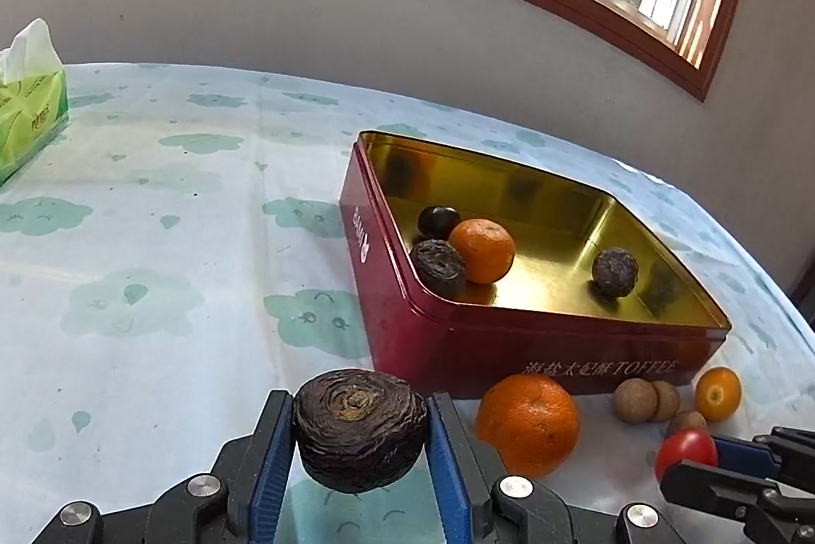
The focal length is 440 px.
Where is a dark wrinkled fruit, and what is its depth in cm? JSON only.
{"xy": [359, 430], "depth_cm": 10.8}
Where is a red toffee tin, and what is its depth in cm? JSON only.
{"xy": [532, 348], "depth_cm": 16.8}
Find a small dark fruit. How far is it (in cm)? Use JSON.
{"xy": [438, 219], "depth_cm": 26.8}
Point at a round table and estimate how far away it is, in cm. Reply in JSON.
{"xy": [38, 307], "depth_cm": 16.0}
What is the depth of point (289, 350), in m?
0.183
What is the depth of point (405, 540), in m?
0.128
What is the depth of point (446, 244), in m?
0.230
